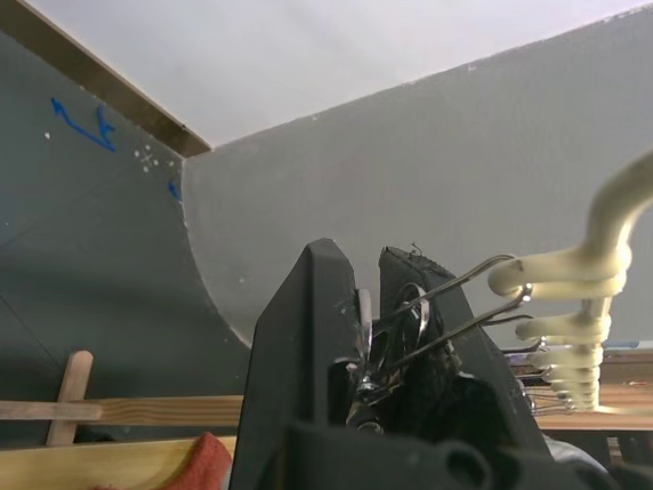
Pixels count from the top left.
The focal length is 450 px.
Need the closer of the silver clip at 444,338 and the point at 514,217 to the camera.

the silver clip at 444,338

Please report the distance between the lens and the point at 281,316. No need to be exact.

75 mm

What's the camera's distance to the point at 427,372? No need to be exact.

70 mm

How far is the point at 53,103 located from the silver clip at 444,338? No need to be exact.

986 mm

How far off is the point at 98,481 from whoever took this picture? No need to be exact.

252 mm

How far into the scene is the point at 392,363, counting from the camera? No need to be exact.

76 mm

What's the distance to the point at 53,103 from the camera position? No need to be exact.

842 mm

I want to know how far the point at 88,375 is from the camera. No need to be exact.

777 mm

